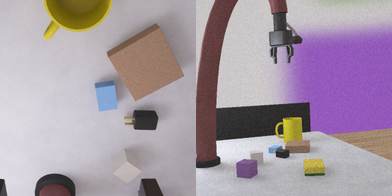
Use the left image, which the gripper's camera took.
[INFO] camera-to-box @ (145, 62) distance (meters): 0.446
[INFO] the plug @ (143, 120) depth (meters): 0.501
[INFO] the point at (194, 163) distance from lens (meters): 0.593
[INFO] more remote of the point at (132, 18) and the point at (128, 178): point at (128, 178)
